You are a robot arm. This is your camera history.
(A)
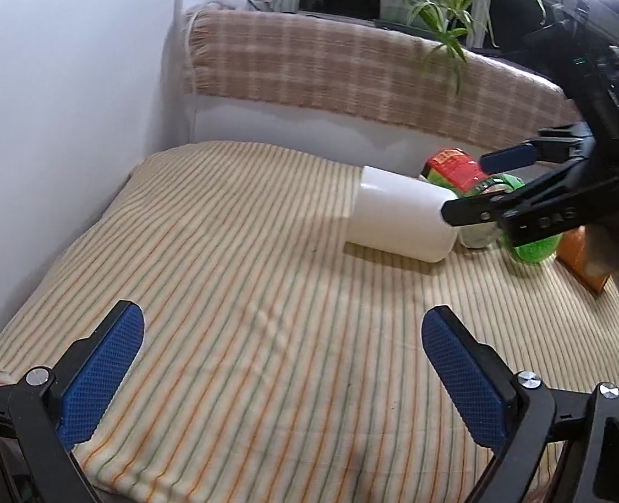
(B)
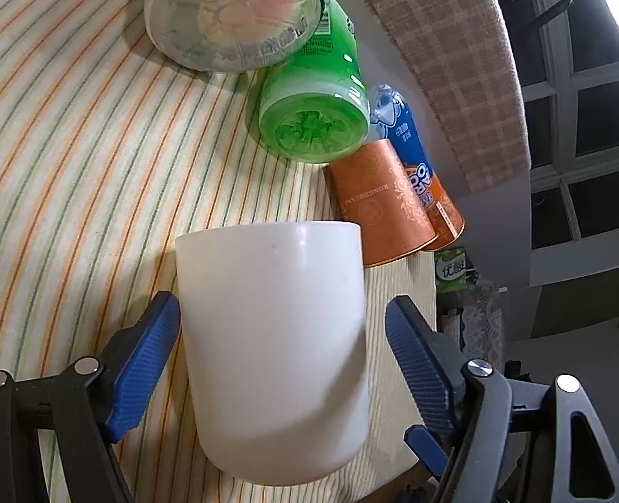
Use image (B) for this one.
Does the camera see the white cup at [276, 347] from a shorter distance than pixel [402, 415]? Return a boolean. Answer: true
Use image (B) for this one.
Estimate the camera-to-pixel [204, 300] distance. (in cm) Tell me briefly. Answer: Close to 10.0 cm.
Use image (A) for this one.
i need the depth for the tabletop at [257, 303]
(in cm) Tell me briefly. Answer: About 24.6 cm.
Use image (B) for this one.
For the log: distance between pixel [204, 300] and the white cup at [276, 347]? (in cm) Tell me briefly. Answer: They're about 2.6 cm apart.
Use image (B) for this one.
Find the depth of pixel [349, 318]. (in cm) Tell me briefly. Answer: Somewhere near 11.0 cm.
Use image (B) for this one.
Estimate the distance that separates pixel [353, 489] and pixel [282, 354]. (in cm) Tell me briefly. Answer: About 23.5 cm.
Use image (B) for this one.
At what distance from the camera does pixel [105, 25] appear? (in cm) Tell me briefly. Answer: Estimated at 10.8 cm.
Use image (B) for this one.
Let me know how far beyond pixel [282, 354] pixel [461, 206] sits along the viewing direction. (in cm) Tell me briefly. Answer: About 53.4 cm.
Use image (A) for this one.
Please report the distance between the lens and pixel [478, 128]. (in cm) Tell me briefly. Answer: About 43.6 cm from the camera.
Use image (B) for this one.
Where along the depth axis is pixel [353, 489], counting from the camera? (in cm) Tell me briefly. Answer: That's 24.1 cm.
